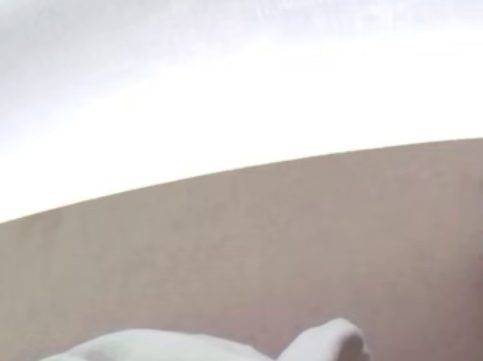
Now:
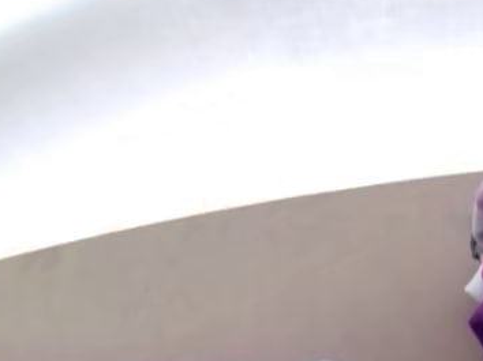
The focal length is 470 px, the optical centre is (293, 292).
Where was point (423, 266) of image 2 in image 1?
[436, 228]
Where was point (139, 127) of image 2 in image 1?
[144, 89]
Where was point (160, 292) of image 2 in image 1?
[163, 253]
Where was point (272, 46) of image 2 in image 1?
[282, 8]
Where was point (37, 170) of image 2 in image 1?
[38, 135]
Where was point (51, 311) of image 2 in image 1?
[49, 274]
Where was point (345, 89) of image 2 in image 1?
[356, 53]
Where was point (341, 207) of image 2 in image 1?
[351, 169]
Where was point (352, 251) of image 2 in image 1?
[363, 212]
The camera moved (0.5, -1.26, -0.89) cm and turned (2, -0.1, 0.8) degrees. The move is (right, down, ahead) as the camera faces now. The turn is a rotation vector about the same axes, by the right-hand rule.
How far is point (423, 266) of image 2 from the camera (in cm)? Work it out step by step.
Same point in image 1: (436, 228)
Lens distortion: too large to triangulate
Estimated depth ≈ 25.1 cm
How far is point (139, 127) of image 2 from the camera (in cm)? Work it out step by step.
Same point in image 1: (144, 89)
Lens distortion: too large to triangulate
Estimated depth ≈ 32.2 cm
